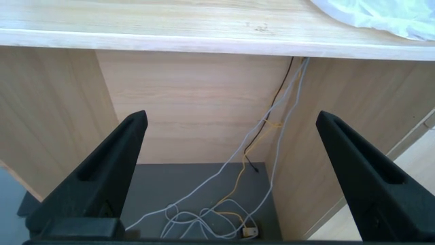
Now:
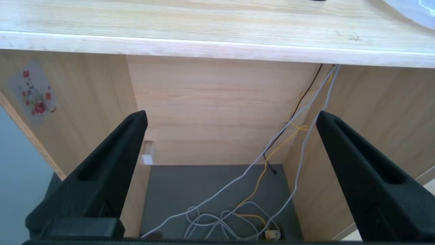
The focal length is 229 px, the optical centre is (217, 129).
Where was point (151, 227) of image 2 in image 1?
[128, 224]
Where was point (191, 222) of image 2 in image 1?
[169, 219]
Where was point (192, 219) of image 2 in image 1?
[170, 217]
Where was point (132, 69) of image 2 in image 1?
[102, 66]
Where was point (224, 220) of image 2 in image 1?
[203, 217]
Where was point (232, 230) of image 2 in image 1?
[210, 227]
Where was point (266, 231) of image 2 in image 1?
[244, 228]
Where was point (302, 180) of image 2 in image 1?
[280, 177]
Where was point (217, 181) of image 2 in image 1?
[197, 179]
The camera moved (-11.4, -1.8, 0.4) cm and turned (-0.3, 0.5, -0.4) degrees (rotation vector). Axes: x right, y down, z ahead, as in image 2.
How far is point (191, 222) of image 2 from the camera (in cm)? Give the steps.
Same point in image 1: (169, 219)
Lens distortion: small
Without the rotation = (169, 219) rotated by (0.3, -0.5, 0.4) degrees = (166, 217)
Disparity in x = 166 - 191 = -25 px
Pixels from centre = 166 - 217 = -51 px
Depth = (focal length * move right - pixels from centre * move ahead) / disparity = (229 * (-11.4) - (-51) * 0.4) / (-25) = (-2610.6 - (-20.4)) / (-25) = -2590.2 / (-25) = 103.6 cm
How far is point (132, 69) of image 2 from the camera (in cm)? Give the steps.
Same point in image 1: (102, 66)
Lens distortion: small
Without the rotation = (102, 66) rotated by (0.3, -0.5, 0.4) degrees = (100, 64)
Disparity in x = 100 - 132 = -32 px
Pixels from centre = 100 - 217 = -117 px
Depth = (focal length * move right - pixels from centre * move ahead) / disparity = (229 * (-11.4) - (-117) * 0.4) / (-32) = (-2610.6 - (-46.8)) / (-32) = -2563.8 / (-32) = 80.1 cm
